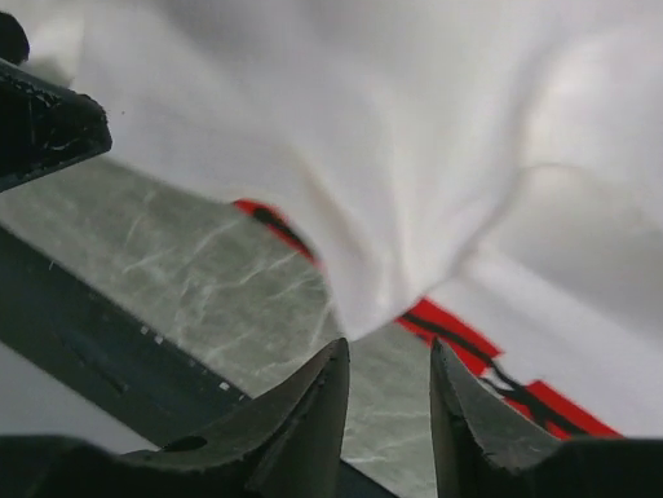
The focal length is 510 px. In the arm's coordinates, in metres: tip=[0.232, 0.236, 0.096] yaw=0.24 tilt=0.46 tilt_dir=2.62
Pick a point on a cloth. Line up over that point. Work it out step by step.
Cloth: at (566, 161)
Where the gripper would land: (462, 232)
Offset right in the image ≈ 0.037 m
Offset up in the image ≈ 0.035 m
Image right, in the arm's axes = (cos(yaw), sin(yaw)) = (cos(0.24), sin(0.24)) = (0.971, 0.238)
Image up, in the arm's axes = (-sin(yaw), cos(yaw)) = (-0.238, 0.971)
Move = offset right × image right + offset up × image up = 0.037 × (0.971, 0.238) + 0.035 × (-0.238, 0.971) = (0.028, 0.043) m
New position = tip + move = (0.232, 0.236) + (0.028, 0.043) = (0.260, 0.279) m
Length of the move = √(0.028² + 0.043²) = 0.051 m
Already lined up (within 0.02 m)? 0.051 ≥ 0.02, so no
